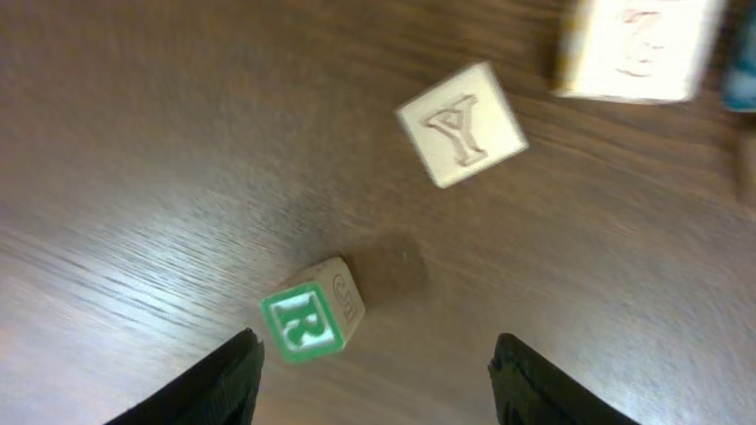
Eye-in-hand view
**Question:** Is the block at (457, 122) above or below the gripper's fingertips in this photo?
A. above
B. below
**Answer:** A

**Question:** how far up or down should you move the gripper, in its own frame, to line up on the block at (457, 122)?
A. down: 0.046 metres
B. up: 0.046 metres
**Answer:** B

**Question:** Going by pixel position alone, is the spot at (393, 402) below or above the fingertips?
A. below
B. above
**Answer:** A

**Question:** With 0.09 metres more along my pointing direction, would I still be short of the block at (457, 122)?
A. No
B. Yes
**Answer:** A

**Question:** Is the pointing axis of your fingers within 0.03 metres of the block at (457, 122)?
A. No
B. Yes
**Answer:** A

